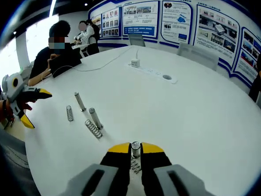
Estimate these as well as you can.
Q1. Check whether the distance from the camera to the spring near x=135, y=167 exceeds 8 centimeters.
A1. yes

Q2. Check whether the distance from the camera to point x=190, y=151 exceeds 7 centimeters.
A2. yes

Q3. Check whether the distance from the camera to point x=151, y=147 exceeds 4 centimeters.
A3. yes

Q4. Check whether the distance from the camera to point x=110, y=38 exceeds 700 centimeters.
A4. no

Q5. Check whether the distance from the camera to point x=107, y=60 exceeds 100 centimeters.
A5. no

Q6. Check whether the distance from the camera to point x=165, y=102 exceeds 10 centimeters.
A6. yes

